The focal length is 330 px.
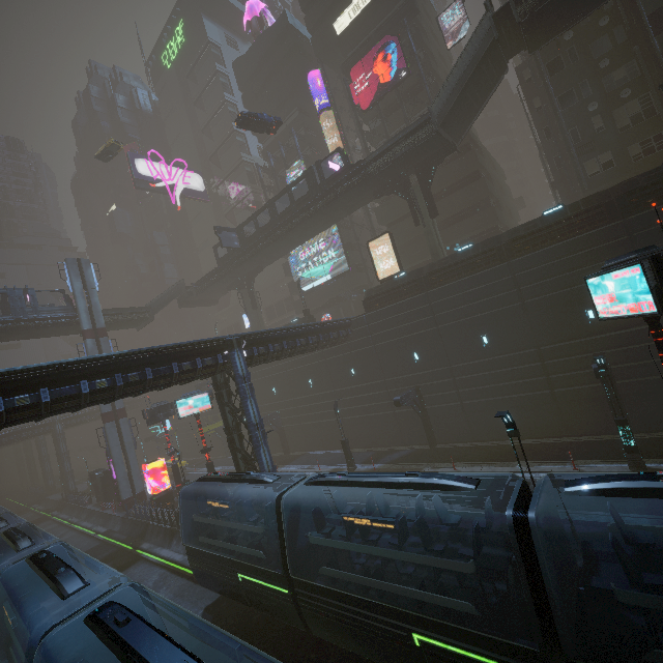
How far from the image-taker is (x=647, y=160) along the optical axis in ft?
83.5

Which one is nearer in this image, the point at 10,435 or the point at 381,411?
the point at 381,411

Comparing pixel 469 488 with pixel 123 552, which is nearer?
pixel 469 488

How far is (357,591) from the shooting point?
1066 cm

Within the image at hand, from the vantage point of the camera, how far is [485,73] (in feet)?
78.5

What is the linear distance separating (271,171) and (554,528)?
4963 centimetres

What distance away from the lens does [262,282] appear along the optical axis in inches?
2366

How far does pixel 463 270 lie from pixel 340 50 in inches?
1412

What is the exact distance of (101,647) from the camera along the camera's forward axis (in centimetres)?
823

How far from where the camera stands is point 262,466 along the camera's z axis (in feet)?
65.2

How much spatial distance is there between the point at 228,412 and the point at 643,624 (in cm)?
1937

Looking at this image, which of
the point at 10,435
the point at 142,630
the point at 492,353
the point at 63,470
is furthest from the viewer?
the point at 63,470

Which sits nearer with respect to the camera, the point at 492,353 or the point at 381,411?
the point at 492,353

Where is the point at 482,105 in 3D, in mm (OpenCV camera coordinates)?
(12021, -18052, 26438)

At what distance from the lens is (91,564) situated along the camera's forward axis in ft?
38.9

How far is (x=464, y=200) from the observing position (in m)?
33.2

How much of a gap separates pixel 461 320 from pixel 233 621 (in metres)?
21.9

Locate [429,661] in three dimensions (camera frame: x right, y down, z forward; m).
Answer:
(2.57, 8.65, 8.69)

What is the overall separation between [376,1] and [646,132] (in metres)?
30.6

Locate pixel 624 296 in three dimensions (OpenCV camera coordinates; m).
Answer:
(8.39, -0.99, 9.50)

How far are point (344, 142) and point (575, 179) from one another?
25.4m

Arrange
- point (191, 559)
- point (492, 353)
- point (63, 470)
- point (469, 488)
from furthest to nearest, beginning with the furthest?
point (63, 470)
point (492, 353)
point (191, 559)
point (469, 488)

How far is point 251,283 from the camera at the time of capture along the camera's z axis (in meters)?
44.5
